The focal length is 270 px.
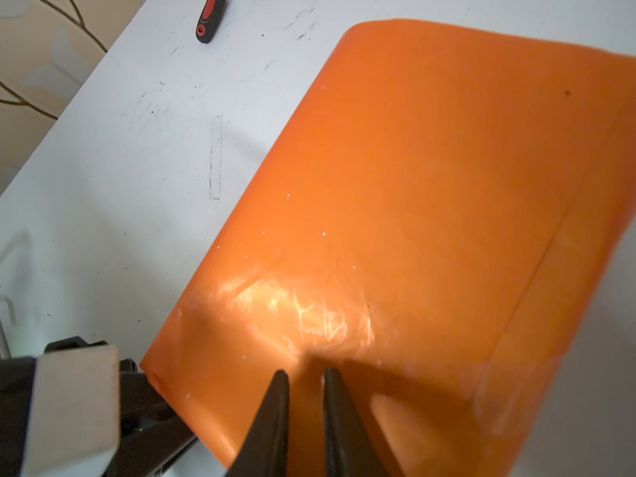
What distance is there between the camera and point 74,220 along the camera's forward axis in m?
0.30

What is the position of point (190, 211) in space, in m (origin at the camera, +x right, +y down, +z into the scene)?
(-0.118, -0.024, 0.241)

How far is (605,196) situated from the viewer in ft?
0.28

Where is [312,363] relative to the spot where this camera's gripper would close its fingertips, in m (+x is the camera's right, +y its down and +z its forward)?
(0.003, -0.006, 0.001)

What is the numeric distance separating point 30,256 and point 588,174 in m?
0.48

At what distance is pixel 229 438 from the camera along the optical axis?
0.10 m

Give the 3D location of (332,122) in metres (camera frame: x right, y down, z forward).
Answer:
(0.006, -0.049, 0.120)

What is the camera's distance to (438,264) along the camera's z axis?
0.302ft

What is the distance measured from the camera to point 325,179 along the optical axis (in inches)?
4.46

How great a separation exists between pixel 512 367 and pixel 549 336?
0.01 metres

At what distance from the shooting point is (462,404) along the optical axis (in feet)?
0.27

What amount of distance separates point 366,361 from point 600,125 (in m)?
0.10

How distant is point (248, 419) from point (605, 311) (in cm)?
17.5

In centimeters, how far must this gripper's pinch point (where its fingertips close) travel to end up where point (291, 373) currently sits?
0.6

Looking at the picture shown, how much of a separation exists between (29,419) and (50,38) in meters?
0.56

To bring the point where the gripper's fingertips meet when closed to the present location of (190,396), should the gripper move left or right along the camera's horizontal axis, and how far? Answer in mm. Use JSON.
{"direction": "left", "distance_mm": 48}

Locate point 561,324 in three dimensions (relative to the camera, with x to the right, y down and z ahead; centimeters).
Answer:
(7.1, 2.3, 8.1)

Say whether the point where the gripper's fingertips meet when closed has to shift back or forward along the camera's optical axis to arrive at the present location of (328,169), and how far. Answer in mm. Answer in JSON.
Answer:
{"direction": "forward", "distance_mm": 19}

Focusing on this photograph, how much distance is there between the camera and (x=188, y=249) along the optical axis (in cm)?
23.0

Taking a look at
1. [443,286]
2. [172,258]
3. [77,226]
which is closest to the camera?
[443,286]

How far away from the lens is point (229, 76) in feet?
0.91

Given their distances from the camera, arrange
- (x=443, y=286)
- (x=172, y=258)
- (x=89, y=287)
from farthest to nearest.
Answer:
(x=89, y=287) > (x=172, y=258) > (x=443, y=286)

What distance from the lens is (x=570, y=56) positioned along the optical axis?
97mm

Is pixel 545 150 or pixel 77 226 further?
pixel 77 226

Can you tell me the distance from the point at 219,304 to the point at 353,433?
0.07m

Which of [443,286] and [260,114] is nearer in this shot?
[443,286]
